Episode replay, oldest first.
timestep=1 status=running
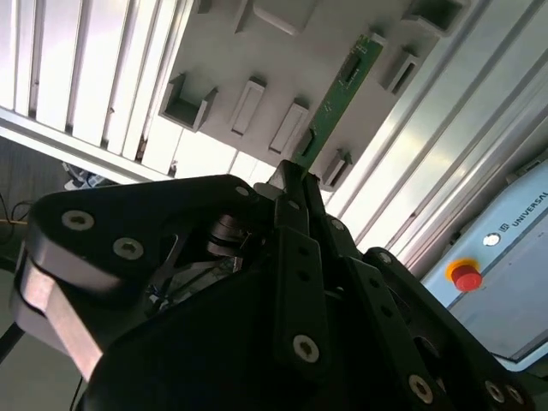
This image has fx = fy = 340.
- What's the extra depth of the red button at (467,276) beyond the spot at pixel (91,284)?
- 29.7cm
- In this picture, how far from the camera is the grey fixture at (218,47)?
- 31.0cm
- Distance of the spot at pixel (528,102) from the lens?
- 32.6cm
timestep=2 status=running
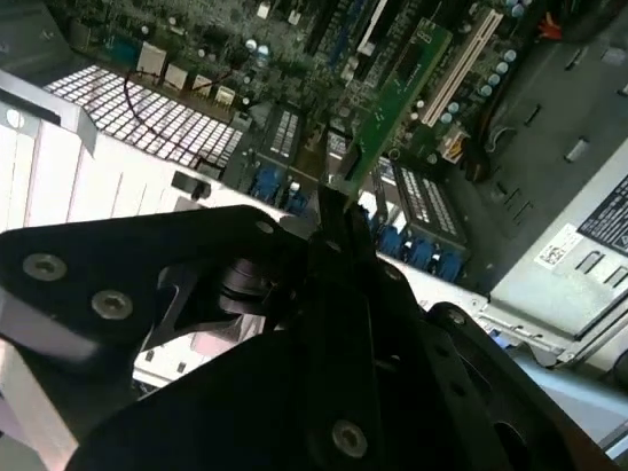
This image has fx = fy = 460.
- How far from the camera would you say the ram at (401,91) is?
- 15.9cm
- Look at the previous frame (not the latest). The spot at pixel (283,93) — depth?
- 32.8cm
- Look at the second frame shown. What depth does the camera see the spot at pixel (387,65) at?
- 33.8cm
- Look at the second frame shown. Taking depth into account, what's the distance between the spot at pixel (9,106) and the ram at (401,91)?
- 19.6cm
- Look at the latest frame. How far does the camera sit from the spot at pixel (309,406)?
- 6.7cm
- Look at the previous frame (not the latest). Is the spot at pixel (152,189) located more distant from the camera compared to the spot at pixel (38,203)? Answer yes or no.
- yes
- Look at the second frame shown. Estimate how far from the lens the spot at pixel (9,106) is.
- 22.5cm
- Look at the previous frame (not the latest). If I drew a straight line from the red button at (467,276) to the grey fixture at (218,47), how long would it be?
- 34.7cm
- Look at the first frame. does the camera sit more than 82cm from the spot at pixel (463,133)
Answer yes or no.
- no
